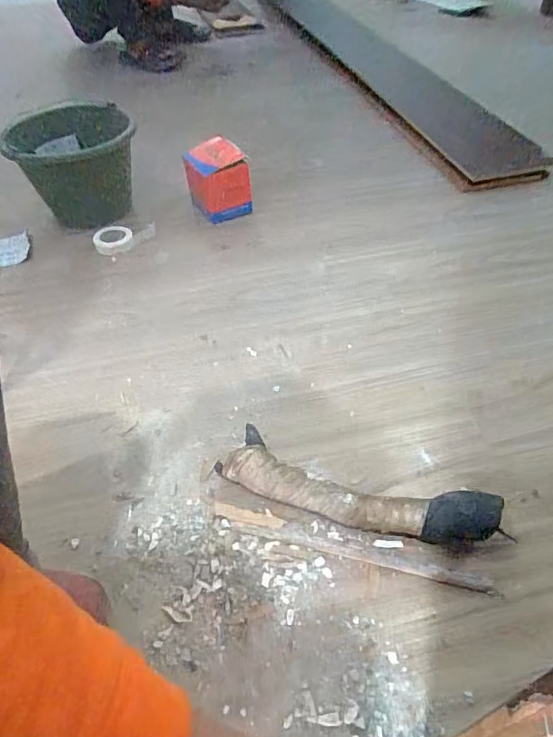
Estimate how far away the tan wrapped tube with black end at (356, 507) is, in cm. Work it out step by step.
Endpoints: (226, 456), (514, 539)
True size ≈ 33.6 cm
Apparent size = √((514 − 226)² + (539 − 456)²) = 300 px
Focal length ≈ 500 px
Depth = focal length × true size / apparent size = 500 × 33.6 / 300 = 56.0 cm
